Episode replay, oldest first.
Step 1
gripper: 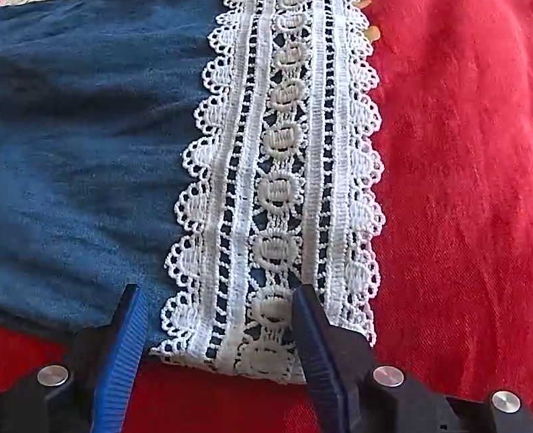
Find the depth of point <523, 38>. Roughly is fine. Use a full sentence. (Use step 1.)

The range from the camera to point <523, 38> is 17 cm.

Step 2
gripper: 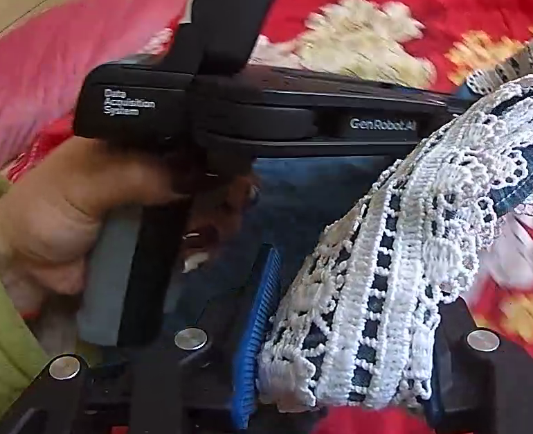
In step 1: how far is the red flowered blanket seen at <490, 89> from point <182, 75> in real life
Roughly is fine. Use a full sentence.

In the real scene, point <182, 75> and the red flowered blanket seen at <490, 89> are separated by 13 cm, point to point.

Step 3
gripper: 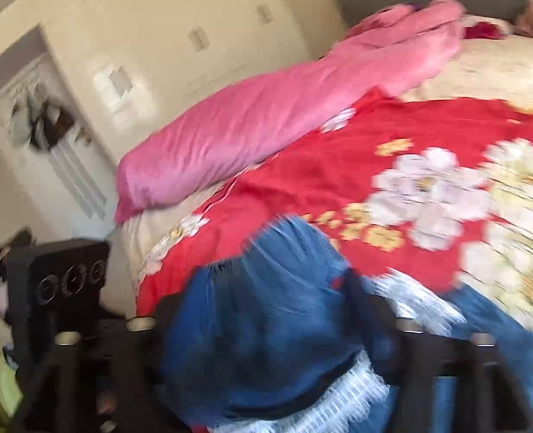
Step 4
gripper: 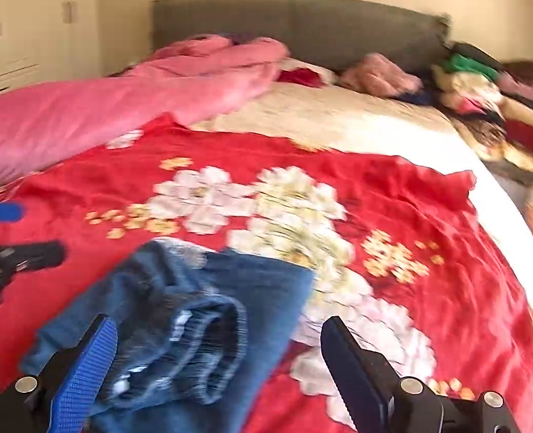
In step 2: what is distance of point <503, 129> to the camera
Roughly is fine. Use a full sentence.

Seen from the camera, point <503, 129> lies at a depth of 11 cm.

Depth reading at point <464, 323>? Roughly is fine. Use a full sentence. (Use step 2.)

From where the picture was taken, point <464, 323> is about 8 cm away.

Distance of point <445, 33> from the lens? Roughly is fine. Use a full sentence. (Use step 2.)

Looking through the camera, point <445, 33> is about 36 cm away.

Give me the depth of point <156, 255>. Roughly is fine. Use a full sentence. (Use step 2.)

The z-distance from the camera to point <156, 255> is 17 cm.

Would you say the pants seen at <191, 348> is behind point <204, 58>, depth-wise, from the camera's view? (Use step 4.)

Nope

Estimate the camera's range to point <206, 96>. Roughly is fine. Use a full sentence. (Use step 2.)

Looking through the camera, point <206, 96> is about 12 cm away.

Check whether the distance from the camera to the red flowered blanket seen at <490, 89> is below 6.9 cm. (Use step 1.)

Nope

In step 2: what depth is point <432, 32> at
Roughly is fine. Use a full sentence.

The z-distance from the camera to point <432, 32> is 37 cm.

